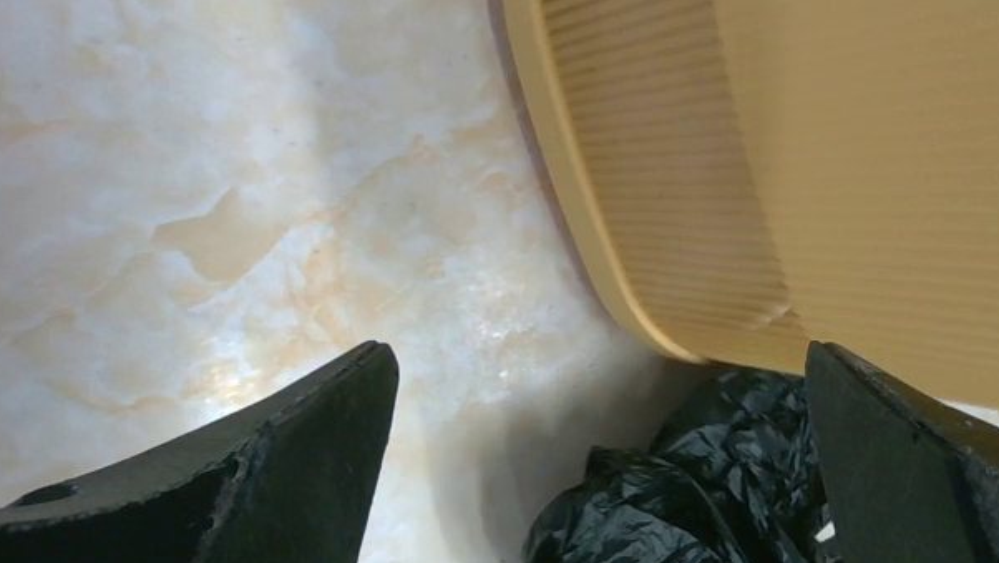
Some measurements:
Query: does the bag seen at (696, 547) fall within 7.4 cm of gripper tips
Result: no
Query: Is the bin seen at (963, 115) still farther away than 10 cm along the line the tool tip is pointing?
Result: no
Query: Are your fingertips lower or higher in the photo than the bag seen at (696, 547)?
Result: higher
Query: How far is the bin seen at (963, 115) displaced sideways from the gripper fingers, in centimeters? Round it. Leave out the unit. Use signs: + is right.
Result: +8
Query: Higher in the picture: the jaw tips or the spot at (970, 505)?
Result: the jaw tips
